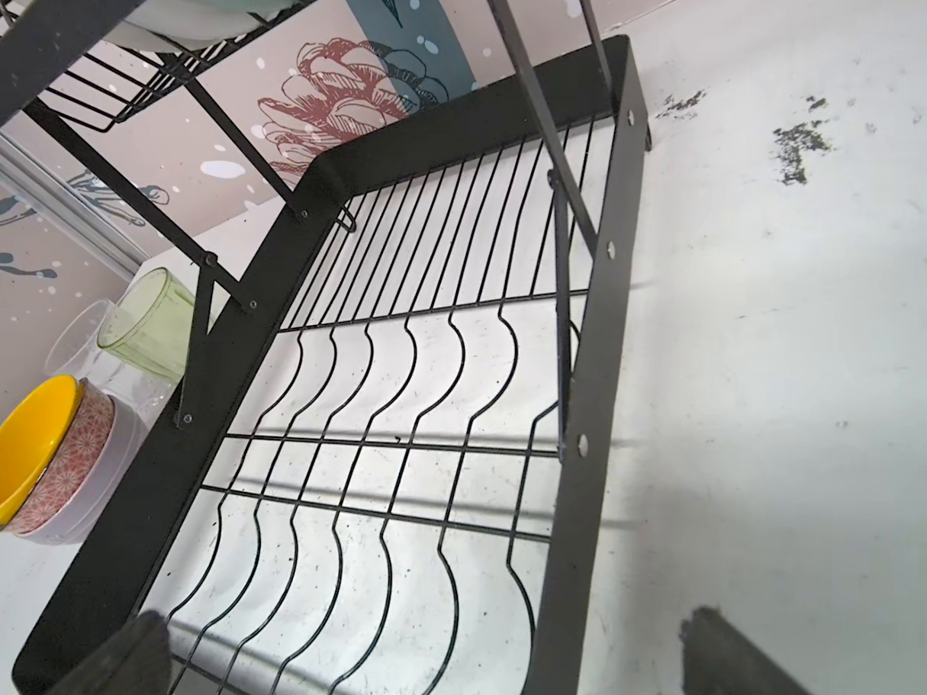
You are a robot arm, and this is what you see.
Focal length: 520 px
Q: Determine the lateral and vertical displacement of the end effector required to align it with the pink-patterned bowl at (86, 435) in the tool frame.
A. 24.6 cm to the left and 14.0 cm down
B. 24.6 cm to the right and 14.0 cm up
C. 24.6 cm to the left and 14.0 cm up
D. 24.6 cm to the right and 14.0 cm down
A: A.
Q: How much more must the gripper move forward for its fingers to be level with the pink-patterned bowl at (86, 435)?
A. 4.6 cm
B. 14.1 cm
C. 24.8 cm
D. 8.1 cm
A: C.
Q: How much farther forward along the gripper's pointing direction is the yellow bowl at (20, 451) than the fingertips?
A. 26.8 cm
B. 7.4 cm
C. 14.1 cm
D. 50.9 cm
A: A.
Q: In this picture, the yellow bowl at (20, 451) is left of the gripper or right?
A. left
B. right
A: A.
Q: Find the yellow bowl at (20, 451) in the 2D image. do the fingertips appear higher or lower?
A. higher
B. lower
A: B.
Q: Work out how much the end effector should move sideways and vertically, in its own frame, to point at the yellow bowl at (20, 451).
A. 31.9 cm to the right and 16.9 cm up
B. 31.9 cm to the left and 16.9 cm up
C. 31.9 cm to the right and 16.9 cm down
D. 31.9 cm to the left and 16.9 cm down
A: D.
